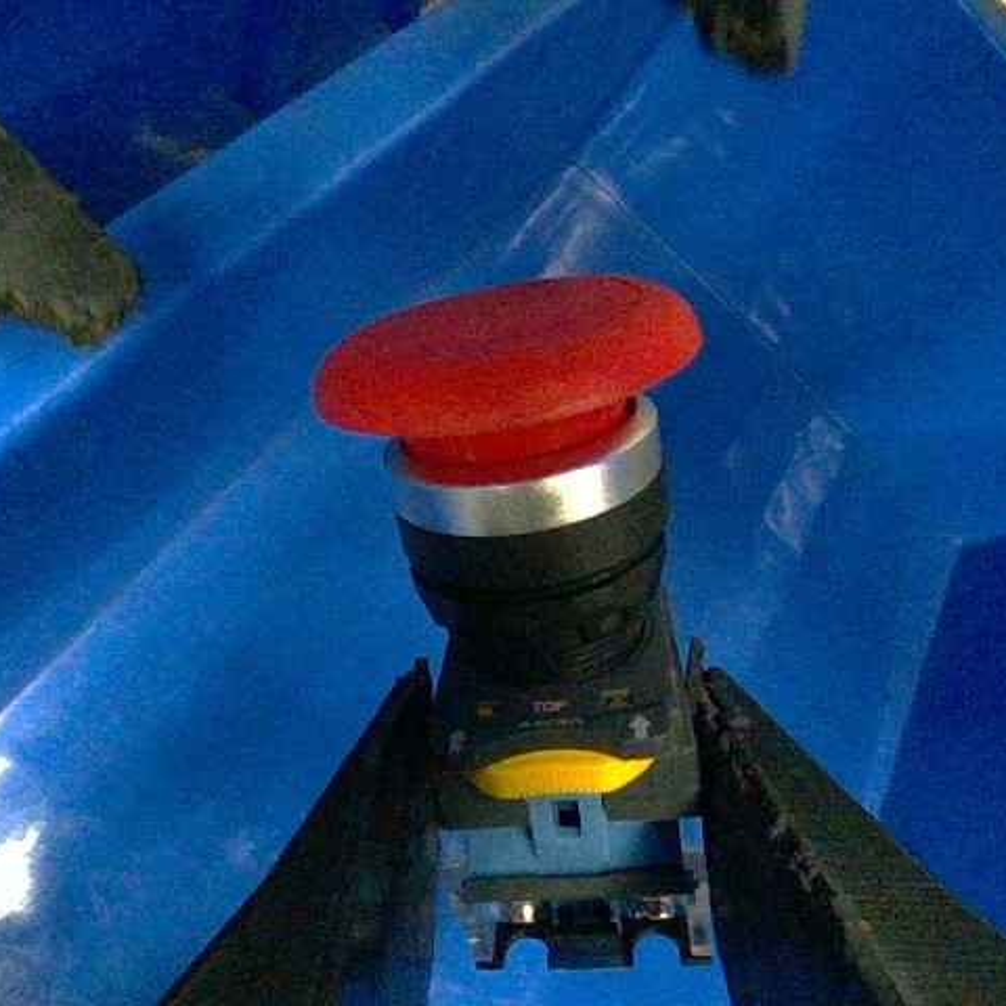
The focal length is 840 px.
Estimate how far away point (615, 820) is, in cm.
8.7
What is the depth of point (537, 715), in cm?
8.6
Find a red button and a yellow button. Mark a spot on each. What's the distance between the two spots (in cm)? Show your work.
Red button: pixel (504, 376), depth ≈ 7.5 cm
Yellow button: pixel (541, 774), depth ≈ 8.2 cm
Offset in the image plane ≈ 3.8 cm
Depth offset = 8.2 - 7.5 = 0.7 cm
Total distance = √(offset in the image plane² + depth offset²) = √(3.8² + 0.7²) = 3.9 cm
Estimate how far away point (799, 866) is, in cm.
6.9
